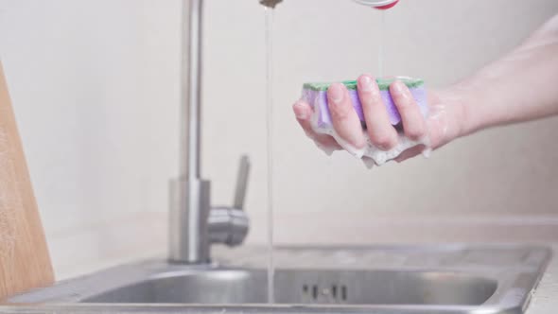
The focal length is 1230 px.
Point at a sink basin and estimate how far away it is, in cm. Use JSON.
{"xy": [309, 287], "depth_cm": 124.5}
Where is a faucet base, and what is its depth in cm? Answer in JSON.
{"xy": [189, 221], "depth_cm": 126.4}
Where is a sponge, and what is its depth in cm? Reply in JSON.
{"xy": [394, 116], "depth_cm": 89.4}
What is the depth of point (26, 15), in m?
1.239
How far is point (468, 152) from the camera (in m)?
1.548
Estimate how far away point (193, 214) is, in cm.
126.5
